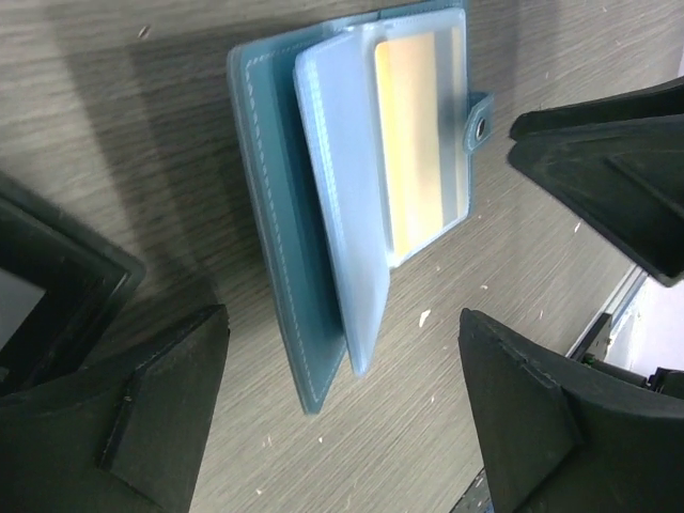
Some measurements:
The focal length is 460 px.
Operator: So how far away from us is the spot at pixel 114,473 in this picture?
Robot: 7.8 centimetres
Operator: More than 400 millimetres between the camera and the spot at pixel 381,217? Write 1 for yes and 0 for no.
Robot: 0
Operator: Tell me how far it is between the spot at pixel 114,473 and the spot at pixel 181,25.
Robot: 10.7 centimetres
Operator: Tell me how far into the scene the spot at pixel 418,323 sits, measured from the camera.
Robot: 24.6 centimetres
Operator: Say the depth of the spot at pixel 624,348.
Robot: 69.7 centimetres
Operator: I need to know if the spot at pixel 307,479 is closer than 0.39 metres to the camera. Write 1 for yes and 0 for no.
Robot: 1
